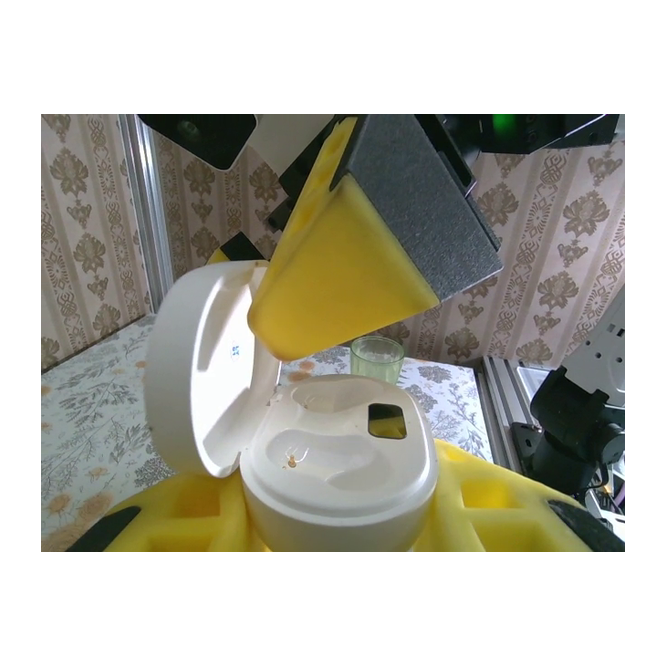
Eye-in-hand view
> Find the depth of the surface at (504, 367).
About 69.4 centimetres.
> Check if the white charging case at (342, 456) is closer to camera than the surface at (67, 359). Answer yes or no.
Yes.
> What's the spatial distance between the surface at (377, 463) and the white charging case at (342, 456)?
About 0.6 centimetres.
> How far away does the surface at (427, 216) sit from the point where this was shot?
About 8.0 centimetres.
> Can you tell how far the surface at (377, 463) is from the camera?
About 6.3 centimetres.
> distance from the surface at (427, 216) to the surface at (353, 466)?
About 5.6 centimetres.
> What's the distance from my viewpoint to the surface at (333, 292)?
About 7.6 centimetres.
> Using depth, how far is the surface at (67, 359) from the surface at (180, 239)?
About 32.2 centimetres.
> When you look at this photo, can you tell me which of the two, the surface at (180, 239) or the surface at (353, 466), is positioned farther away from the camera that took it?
The surface at (180, 239).
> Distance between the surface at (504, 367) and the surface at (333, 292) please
About 70.5 centimetres.
